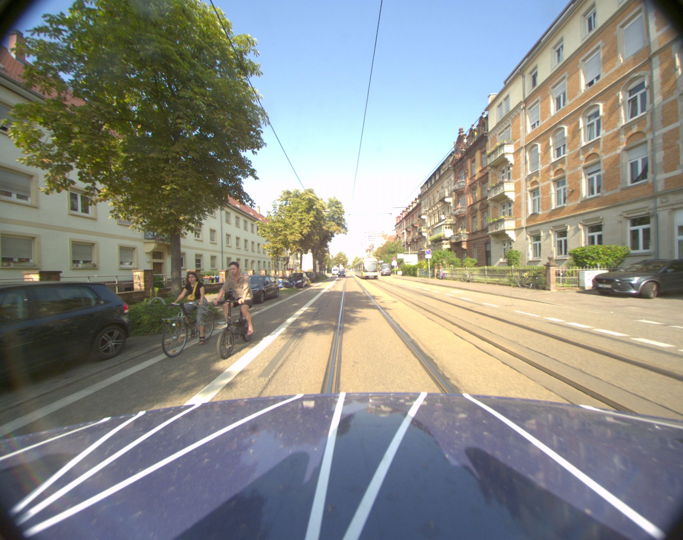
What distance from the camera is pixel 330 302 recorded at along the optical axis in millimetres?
12478

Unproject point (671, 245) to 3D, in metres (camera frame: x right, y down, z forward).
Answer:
(16.97, -1.40, 12.37)

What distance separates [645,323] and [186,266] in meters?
28.3

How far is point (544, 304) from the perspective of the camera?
10.1m

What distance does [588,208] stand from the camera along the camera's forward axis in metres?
16.6

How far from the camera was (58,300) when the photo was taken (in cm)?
395

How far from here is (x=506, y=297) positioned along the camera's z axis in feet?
40.6

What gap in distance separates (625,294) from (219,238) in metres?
32.7

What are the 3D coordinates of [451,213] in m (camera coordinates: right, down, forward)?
(17.18, -9.30, 37.86)

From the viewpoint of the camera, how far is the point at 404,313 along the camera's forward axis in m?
8.76

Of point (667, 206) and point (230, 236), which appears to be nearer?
point (667, 206)

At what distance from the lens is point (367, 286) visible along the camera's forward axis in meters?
21.9

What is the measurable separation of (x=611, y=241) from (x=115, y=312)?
79.1 ft

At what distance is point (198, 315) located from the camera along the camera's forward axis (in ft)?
17.1

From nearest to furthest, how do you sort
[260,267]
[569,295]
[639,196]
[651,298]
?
1. [651,298]
2. [569,295]
3. [639,196]
4. [260,267]

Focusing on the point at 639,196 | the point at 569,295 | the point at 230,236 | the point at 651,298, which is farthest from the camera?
the point at 230,236

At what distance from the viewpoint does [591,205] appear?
644 inches

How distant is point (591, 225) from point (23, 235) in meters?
32.6

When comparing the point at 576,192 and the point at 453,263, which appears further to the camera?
the point at 453,263

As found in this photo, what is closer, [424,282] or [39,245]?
[39,245]

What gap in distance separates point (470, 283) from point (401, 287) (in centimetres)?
580

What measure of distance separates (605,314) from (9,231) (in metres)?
24.2

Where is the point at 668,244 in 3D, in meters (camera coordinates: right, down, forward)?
(16.91, -1.46, 12.45)
